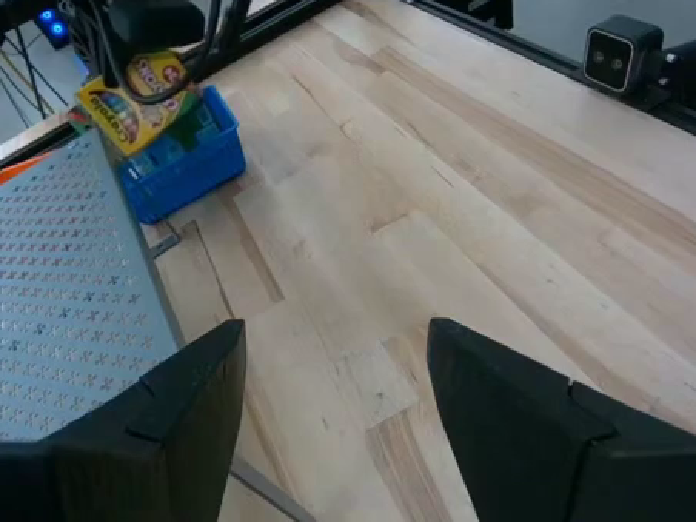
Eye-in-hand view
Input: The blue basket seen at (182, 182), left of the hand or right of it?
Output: Left.
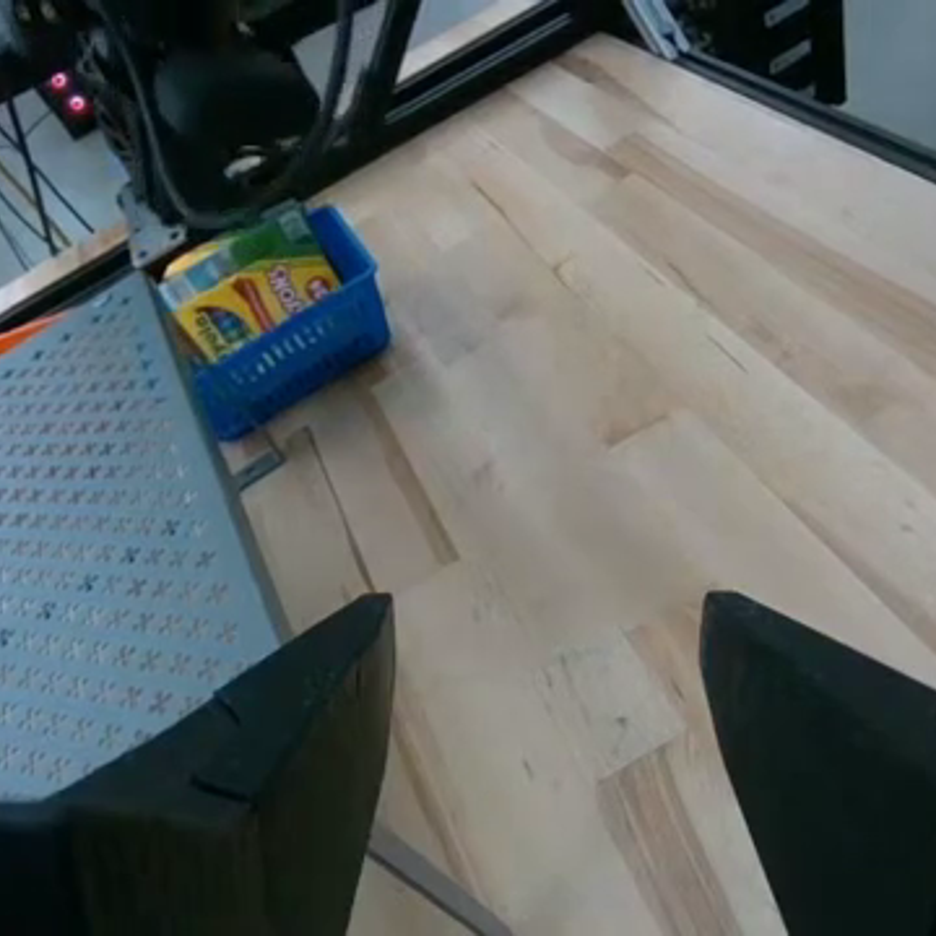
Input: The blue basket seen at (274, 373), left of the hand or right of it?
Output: Left.
